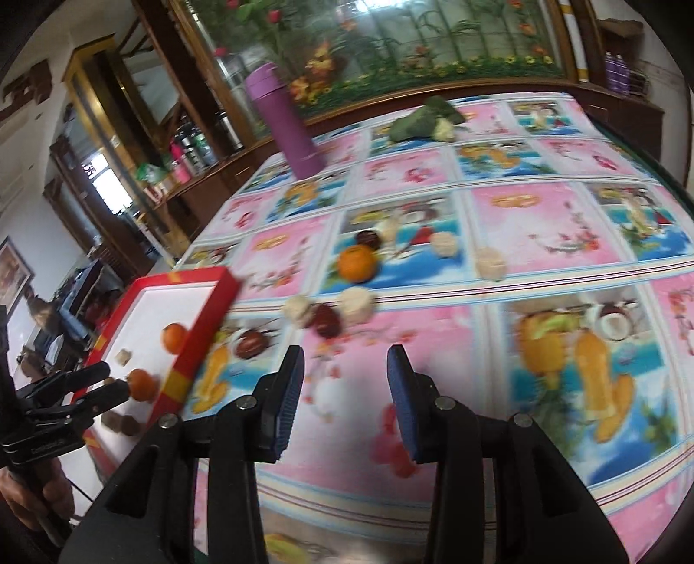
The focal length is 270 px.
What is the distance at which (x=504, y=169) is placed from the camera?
0.258 meters

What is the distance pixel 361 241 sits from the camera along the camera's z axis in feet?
0.786

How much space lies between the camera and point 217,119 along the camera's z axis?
50.33 inches

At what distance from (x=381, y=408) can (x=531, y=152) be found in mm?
373

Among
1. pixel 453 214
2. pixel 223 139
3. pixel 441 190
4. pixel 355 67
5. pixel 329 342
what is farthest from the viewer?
pixel 223 139

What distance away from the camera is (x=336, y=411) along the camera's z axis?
0.496 ft

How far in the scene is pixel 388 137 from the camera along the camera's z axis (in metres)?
0.449

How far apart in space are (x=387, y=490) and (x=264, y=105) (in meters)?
0.498

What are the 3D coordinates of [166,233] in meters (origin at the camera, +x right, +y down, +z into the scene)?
(-1.511, -0.452, 1.884)

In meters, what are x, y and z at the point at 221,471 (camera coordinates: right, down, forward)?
(-0.030, 0.045, 0.049)

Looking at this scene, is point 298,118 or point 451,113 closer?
point 451,113

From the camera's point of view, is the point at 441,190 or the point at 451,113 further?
the point at 451,113

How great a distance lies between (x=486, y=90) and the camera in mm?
814

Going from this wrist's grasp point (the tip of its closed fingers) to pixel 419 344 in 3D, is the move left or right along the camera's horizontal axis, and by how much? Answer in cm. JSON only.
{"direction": "right", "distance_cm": 4.7}

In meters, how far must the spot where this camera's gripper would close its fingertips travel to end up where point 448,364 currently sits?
0.064

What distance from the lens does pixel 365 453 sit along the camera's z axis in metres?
0.127

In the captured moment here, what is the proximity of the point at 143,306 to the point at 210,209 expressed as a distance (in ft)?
4.682

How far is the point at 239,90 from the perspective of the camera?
1122 millimetres

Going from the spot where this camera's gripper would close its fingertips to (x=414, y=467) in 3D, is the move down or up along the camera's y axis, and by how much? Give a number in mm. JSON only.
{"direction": "down", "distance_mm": 57}

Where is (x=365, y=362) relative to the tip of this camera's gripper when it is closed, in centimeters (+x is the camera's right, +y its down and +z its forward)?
(1.3, 1.3, 4.0)

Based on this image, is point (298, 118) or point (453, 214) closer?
point (453, 214)

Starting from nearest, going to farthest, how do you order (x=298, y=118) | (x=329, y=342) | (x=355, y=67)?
(x=329, y=342) < (x=298, y=118) < (x=355, y=67)

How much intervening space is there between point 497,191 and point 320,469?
0.949ft

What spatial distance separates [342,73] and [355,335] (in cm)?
136.8

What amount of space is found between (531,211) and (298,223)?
27.2 cm

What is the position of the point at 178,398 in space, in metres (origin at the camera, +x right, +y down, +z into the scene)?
(-0.150, 0.101, 0.192)

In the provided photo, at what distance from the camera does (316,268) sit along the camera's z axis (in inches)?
10.15
